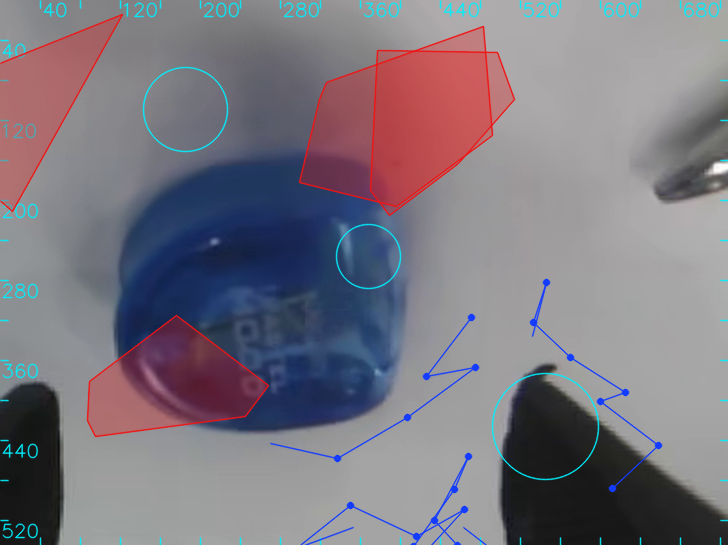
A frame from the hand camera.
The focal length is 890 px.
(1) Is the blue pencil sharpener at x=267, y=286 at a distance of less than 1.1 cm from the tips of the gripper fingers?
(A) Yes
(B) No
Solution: (B)
